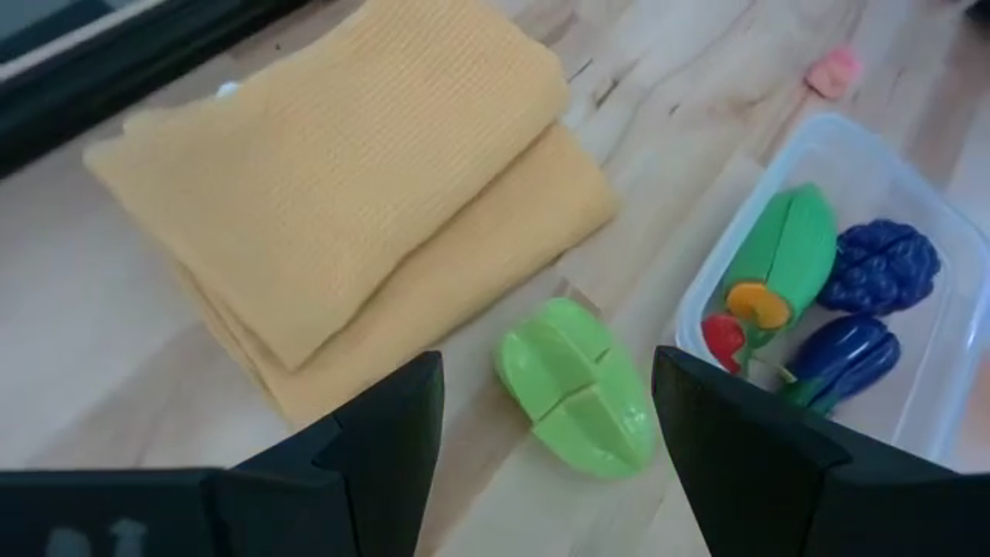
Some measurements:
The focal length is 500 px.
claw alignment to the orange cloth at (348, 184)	3 inches to the left / 1 inch up
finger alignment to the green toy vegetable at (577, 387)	1 inch to the right / 2 inches down
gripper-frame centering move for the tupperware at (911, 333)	8 inches to the right / 2 inches down
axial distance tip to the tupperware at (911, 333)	5 inches
